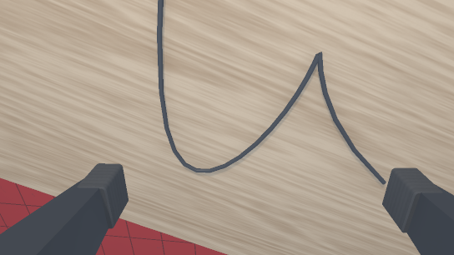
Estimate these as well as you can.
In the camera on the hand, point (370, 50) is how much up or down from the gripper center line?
up 39 mm

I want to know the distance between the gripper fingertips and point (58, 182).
208 mm

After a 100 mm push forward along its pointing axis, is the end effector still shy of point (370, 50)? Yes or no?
no

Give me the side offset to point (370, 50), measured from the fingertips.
right 71 mm

